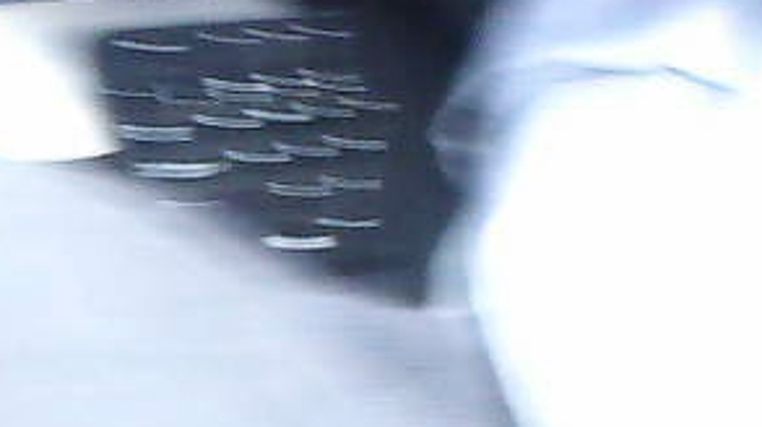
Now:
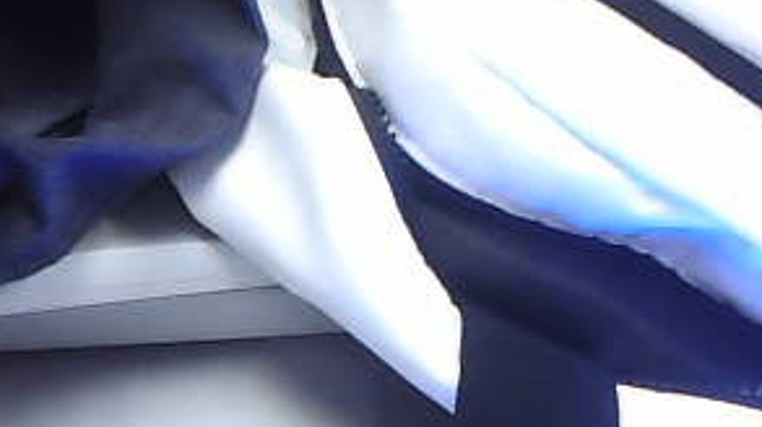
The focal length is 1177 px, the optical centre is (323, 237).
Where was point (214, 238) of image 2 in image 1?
out of view
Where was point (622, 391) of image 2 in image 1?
out of view
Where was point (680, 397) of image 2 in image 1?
out of view
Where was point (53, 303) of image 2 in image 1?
out of view
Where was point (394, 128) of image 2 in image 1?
out of view
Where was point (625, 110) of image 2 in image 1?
out of view
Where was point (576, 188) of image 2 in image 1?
out of view
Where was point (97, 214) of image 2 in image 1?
out of view
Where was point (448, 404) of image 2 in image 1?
out of view
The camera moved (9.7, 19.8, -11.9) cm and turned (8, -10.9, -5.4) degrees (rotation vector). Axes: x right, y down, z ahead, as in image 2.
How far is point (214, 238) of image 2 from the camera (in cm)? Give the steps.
Same point in image 1: out of view, so can't triangulate
Depth by eye: about 29.9 cm
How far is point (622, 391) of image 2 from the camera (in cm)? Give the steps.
Same point in image 1: out of view, so can't triangulate
Depth by eye: about 27.0 cm
